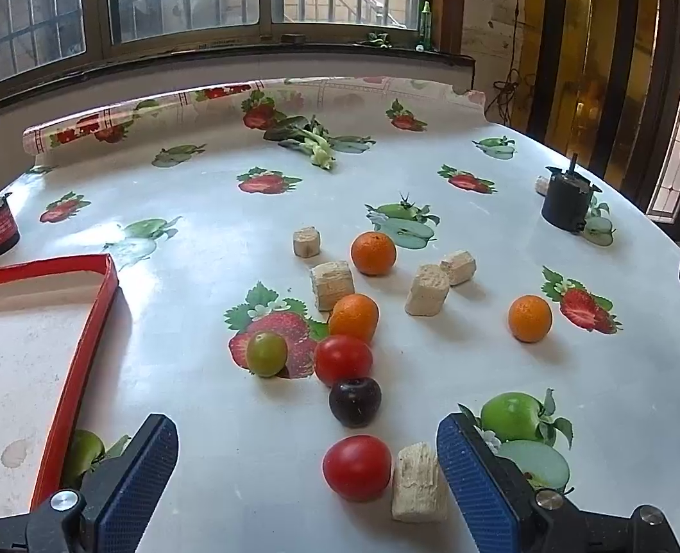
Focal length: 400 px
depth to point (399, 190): 18.1 inches.
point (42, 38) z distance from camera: 41.3 inches.
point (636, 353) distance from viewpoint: 10.3 inches.
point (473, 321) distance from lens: 11.2 inches.
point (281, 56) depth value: 47.7 inches.
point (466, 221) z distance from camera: 16.2 inches.
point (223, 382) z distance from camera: 8.8 inches.
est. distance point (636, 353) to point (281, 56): 52.5 inches.
